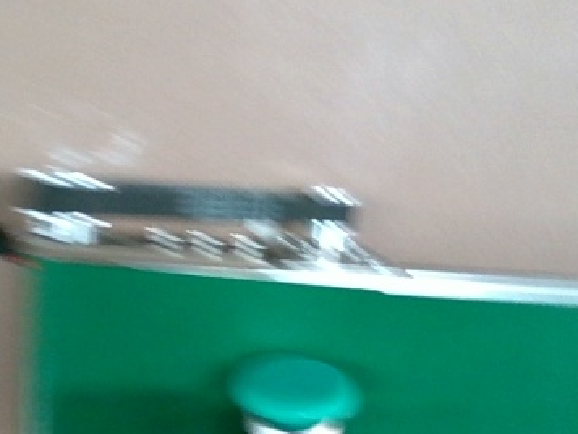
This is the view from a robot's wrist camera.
the point at (298, 162) depth estimate: 0.282 meters
measured depth of the point at (149, 167): 0.268 meters
range the point at (149, 167) to the point at (8, 306): 0.086 meters
the point at (8, 306) camera distance: 0.264 meters
